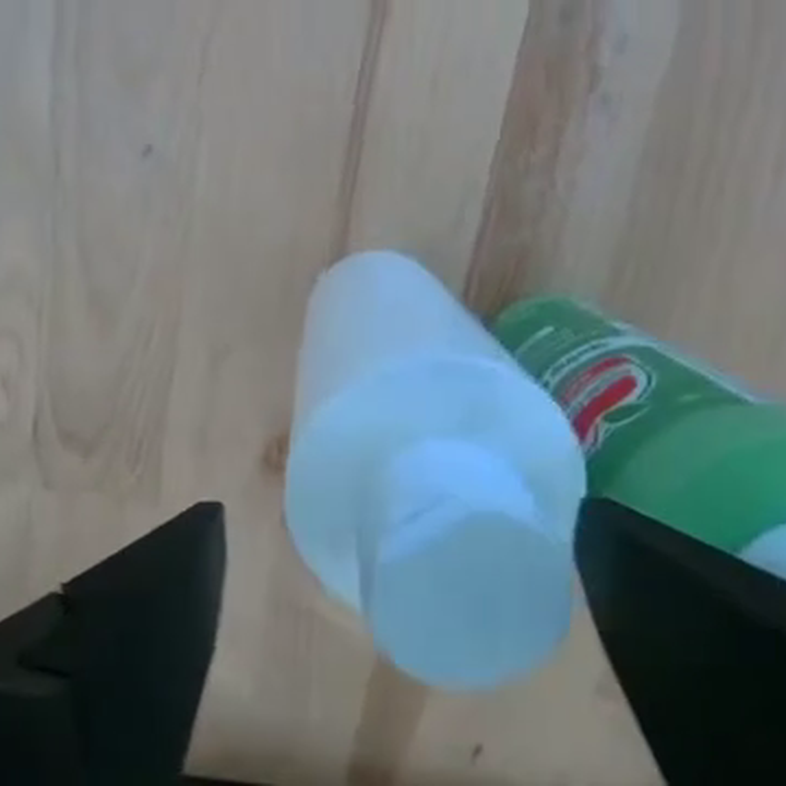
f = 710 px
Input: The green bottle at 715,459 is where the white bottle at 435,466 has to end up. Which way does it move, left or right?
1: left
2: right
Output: 2
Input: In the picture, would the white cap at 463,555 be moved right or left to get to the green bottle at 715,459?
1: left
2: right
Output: 2
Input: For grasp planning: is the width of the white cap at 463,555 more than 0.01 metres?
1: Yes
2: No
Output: 1
